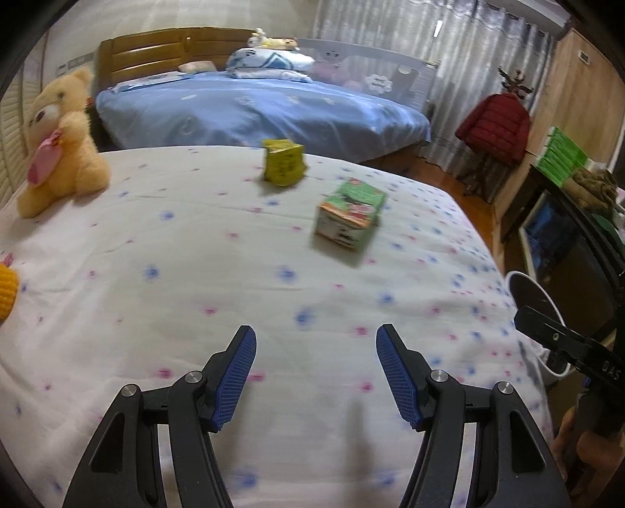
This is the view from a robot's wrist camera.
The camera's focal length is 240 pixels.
Q: What's nearer the camera in this picture, the green carton located at (349, 213) or the yellow carton located at (283, 161)?
A: the green carton
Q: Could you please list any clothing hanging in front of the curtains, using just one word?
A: Jacket
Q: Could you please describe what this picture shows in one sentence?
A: A black gripper with blue pads is over a white spotted cloth holding small boxes and a teddy bear, with a blue-covered bed and a red jacket in the background.
Q: what is distance between the point located at (195, 274) and the blue bed located at (254, 110)
No need to be exact.
A: 49 centimetres
Q: What's the z-distance of the point located at (195, 274) from the camera? No need to be exact.
A: 20 centimetres
Q: Say which is more distant from the camera: the red jacket located at (494, 129) or the blue bed located at (254, 110).
A: the red jacket
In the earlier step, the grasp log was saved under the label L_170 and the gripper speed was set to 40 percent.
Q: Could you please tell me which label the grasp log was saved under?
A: The grasp log was saved under the label L_170.
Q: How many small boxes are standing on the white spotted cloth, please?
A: Two boxes
